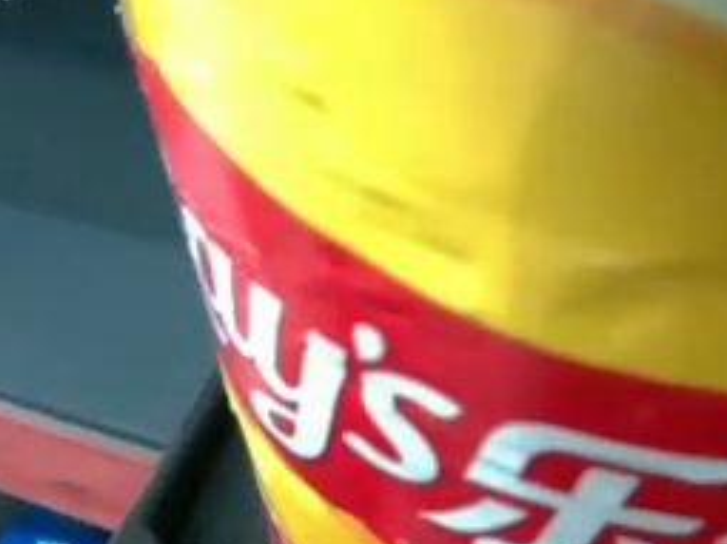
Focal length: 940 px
[request] Out of the spot at (x=41, y=220) and the spot at (x=172, y=371), which one is the farther away?
[reply] spot at (x=41, y=220)
[request] Find the depth of the spot at (x=671, y=351). I need it in cm. Just the number.
[reply] 4.6
[request] what depth is the spot at (x=699, y=502) at
I need it in cm. Just the number.
[reply] 5.2
[request] I need to know which of the spot at (x=29, y=539) and the spot at (x=246, y=516) is farther from the camera.
[reply] spot at (x=29, y=539)
[request] Depth of the spot at (x=577, y=84) from the viewer? I need it in cm. Just the number.
[reply] 3.9
